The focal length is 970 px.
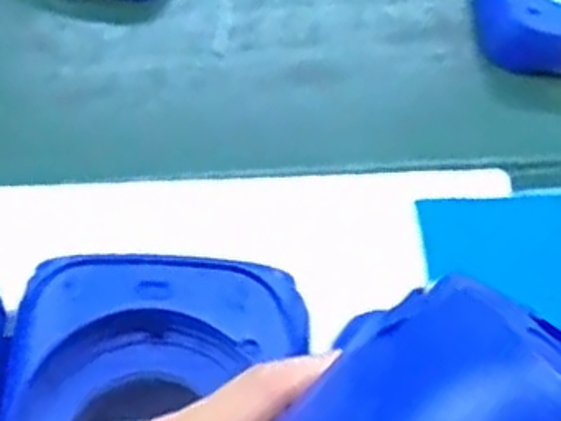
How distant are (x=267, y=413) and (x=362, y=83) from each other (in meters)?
0.48

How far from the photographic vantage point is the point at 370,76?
747mm

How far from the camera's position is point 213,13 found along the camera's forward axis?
0.74m

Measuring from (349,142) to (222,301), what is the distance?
245 mm

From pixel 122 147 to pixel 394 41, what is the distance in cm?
22.2

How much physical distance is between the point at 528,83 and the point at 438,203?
0.13 meters

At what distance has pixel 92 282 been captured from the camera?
21.14 inches

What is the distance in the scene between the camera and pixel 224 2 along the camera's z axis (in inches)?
29.28

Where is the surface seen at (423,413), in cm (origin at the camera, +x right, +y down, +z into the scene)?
(3.6, 5.1, 25.4)

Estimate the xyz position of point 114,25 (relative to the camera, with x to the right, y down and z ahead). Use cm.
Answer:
(-13.0, -14.5, 75.0)

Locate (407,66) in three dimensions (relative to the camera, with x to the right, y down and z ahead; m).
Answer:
(0.093, -0.108, 0.748)

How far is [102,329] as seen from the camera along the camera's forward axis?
0.53 meters

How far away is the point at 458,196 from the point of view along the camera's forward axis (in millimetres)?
683

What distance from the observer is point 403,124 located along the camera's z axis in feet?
2.46

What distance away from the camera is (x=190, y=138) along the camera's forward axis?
73.4 cm

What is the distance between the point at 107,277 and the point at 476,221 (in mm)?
272

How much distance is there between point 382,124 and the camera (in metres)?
0.75
